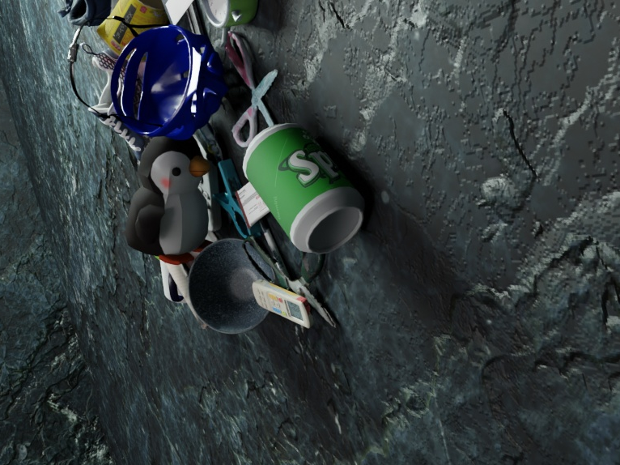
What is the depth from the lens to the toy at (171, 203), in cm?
111.3
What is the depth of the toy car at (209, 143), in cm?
110.3
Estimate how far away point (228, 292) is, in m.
1.058
